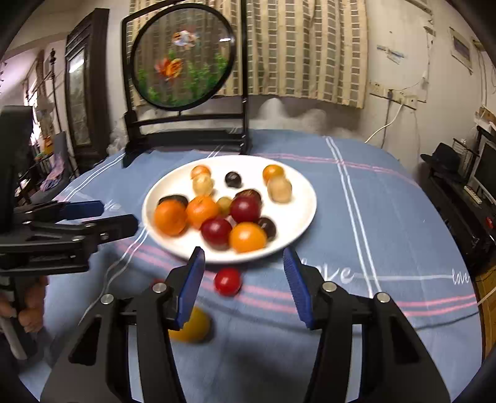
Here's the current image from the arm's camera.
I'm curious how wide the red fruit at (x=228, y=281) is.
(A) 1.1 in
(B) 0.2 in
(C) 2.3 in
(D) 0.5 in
A
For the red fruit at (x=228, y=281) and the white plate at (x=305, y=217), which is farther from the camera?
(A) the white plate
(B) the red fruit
A
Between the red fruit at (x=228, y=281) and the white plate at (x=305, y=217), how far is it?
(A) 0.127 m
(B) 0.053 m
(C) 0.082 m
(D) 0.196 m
A
